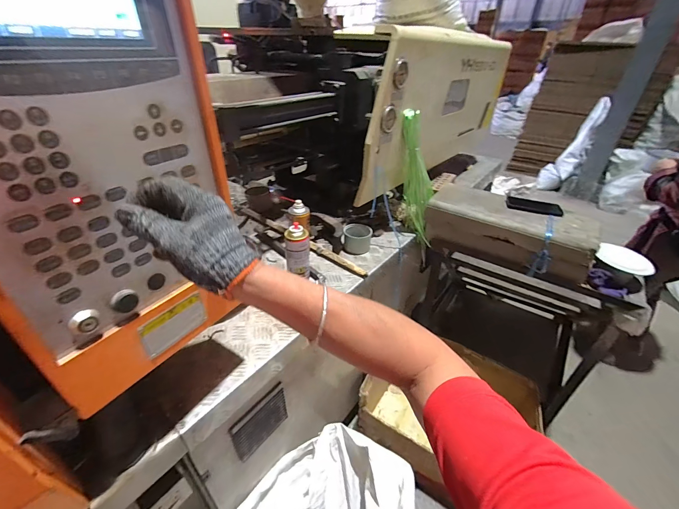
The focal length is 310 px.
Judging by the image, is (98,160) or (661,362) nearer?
(98,160)

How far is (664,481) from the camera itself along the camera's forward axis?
1303mm

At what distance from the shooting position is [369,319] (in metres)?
0.302

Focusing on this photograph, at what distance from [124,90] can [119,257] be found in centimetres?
19.1

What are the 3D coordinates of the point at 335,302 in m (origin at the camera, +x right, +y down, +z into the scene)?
(-0.004, 0.047, 0.300)

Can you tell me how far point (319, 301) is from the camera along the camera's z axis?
0.293 metres

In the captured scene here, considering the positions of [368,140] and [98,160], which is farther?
[368,140]

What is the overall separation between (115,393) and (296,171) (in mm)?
1154

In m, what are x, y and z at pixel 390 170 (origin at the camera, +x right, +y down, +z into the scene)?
(0.172, -0.283, 1.043)

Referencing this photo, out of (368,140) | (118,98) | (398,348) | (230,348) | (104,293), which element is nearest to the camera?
(398,348)

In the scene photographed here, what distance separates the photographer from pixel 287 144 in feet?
4.009

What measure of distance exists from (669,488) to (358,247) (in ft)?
5.476

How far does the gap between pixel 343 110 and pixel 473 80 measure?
0.748 metres

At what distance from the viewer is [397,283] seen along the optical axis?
3.801 ft

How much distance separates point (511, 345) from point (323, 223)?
5.603 feet

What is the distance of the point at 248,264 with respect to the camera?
0.272m

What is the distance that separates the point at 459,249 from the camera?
1175mm

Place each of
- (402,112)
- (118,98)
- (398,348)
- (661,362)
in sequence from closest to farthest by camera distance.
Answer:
(398,348)
(118,98)
(402,112)
(661,362)

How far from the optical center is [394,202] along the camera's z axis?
1242 mm

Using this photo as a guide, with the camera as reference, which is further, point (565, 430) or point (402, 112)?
point (565, 430)

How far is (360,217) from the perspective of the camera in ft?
4.124

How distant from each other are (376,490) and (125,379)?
73.1cm

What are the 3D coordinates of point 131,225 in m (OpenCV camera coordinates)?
(-0.174, -0.024, 0.258)
